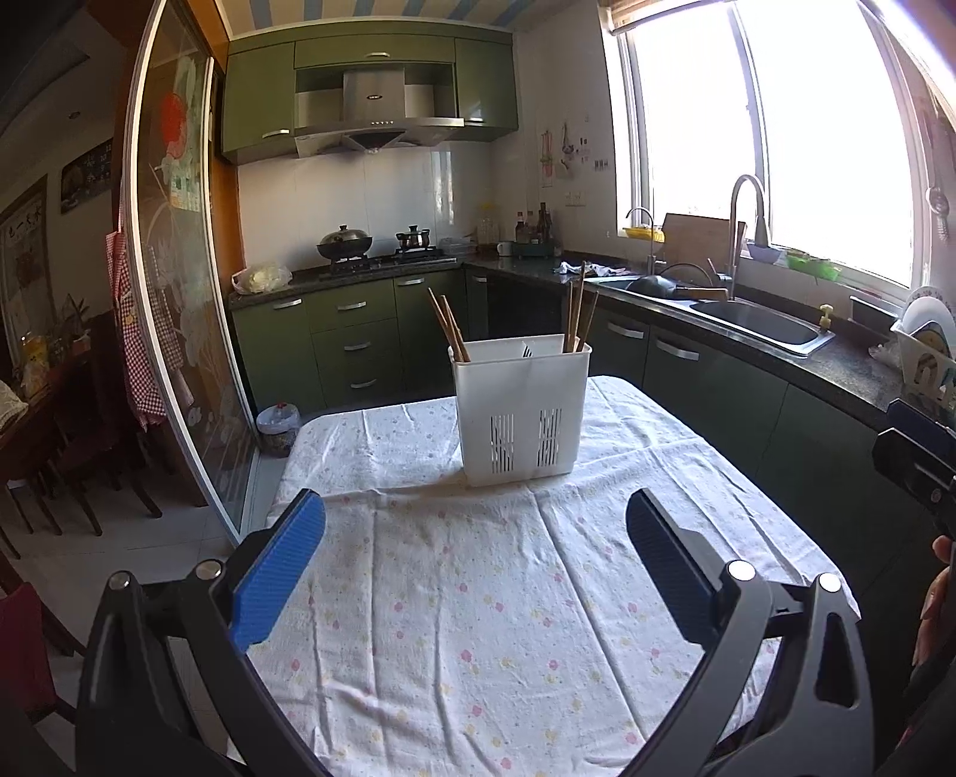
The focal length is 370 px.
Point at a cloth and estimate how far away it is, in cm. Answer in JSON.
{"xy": [456, 629], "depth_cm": 25.5}
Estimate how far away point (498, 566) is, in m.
0.314
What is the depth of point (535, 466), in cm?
41.6
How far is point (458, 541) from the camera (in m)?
0.346
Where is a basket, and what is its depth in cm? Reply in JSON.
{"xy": [519, 406], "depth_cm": 37.5}
